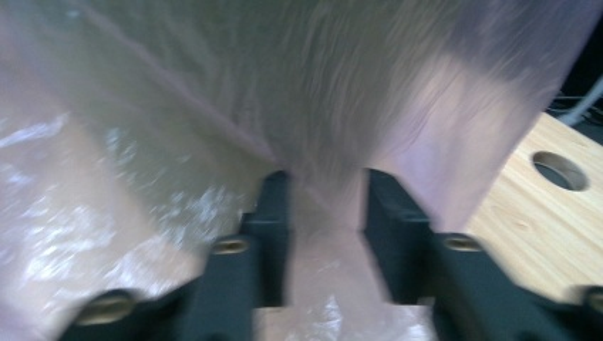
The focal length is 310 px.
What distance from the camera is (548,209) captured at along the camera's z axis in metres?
0.251

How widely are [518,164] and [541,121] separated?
9.5cm

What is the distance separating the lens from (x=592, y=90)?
1427mm

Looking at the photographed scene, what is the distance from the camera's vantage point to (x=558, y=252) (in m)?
0.224

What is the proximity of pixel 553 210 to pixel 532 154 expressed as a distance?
7.1 centimetres

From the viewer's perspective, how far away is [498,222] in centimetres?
23.5

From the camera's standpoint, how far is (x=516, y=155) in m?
0.292

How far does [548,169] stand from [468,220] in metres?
0.148

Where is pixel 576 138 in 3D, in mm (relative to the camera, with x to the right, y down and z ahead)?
(291, -34, 324)

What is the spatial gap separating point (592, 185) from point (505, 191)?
9.3 centimetres

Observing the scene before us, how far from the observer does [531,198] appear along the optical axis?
25.7cm

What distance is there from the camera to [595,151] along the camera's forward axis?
1.026ft

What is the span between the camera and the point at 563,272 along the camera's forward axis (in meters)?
0.214

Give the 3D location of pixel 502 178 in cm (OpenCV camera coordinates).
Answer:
(17.6, 0.7, 26.9)

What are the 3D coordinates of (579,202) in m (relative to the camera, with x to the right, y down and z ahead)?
(0.237, 0.027, 0.261)

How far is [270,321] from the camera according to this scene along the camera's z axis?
0.549ft
